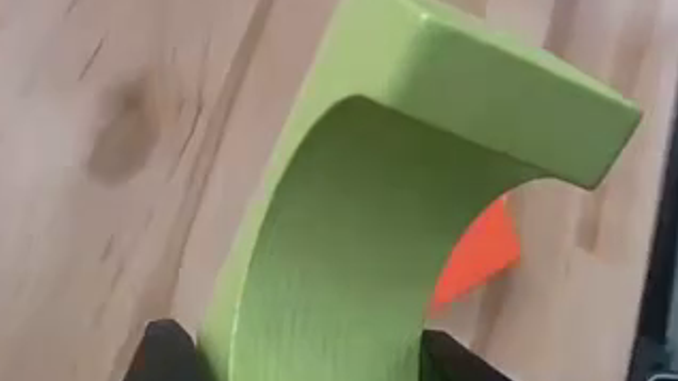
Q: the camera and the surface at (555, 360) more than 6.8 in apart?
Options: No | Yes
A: Yes
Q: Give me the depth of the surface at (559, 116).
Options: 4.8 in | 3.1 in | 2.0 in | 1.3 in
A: 3.1 in
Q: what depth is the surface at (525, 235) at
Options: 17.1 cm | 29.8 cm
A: 29.8 cm
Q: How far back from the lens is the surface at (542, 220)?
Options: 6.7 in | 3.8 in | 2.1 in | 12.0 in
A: 12.0 in
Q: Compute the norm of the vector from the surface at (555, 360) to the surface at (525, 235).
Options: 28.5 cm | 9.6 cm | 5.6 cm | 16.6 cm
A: 5.6 cm
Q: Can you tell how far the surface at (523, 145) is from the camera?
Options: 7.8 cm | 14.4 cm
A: 7.8 cm
